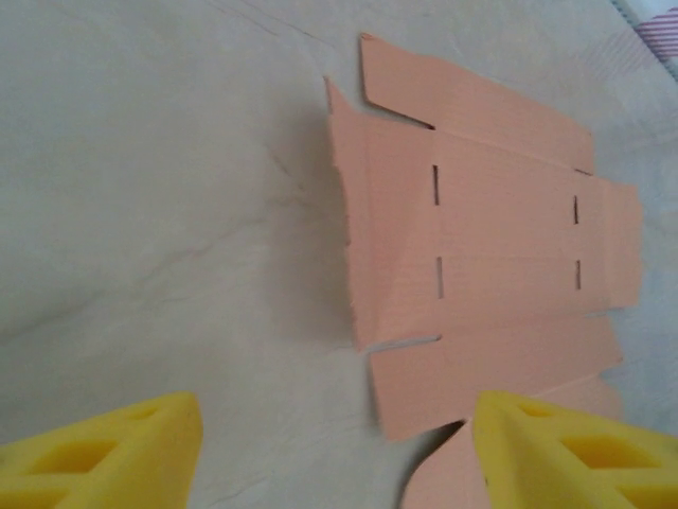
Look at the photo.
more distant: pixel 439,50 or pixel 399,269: pixel 439,50
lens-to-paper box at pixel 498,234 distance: 24cm
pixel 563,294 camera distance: 27cm
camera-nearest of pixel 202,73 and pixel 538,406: pixel 538,406
